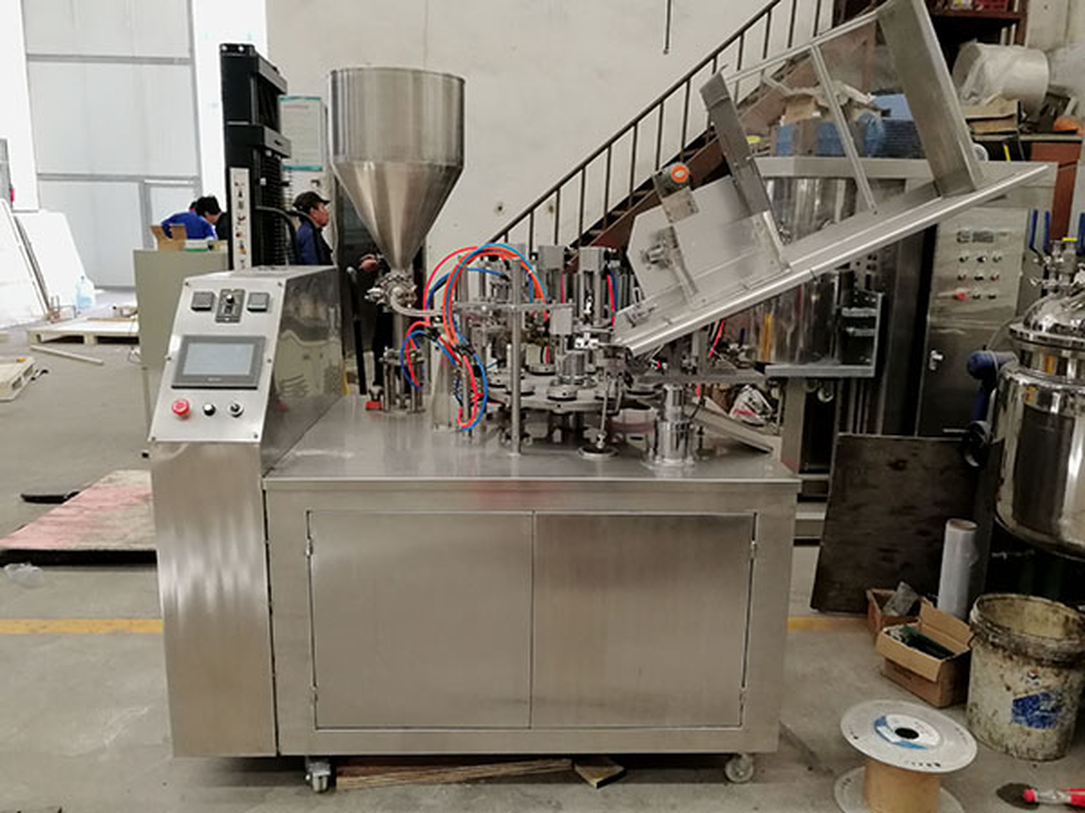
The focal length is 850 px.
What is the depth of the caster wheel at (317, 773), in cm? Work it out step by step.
Endpoints: (318, 758), (318, 793)
Real span ≈ 9.1 cm
Span in the image = 793 − 758 = 35 px
Distance = focal length × real span ÷ span in the image = 850 × 9.1 ÷ 35 = 221.0 cm
